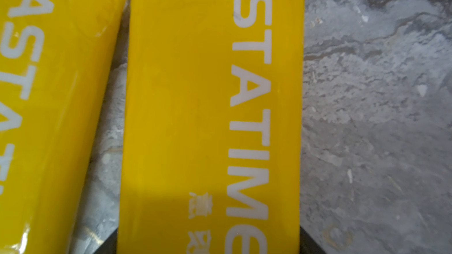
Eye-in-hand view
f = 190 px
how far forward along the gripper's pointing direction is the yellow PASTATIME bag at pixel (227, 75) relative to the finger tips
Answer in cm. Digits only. 1.0
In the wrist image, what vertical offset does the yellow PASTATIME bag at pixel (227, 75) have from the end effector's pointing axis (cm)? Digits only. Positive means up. 7.0
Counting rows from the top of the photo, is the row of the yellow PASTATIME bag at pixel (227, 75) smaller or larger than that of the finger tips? smaller
